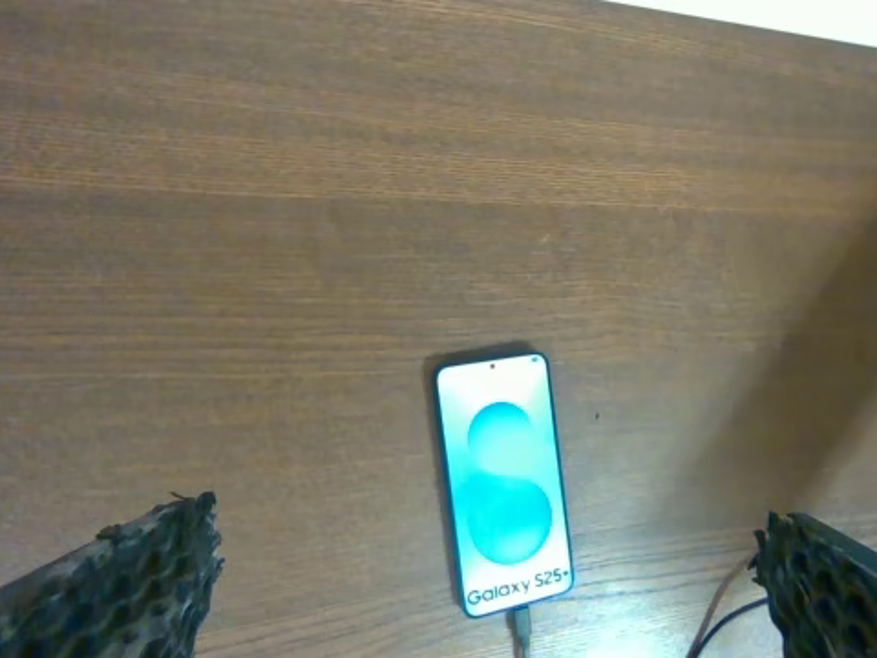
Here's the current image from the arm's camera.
**Question:** how far is the hand from the phone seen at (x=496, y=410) at the finger tips
[centimeters]
**Answer:** about 27.7 cm

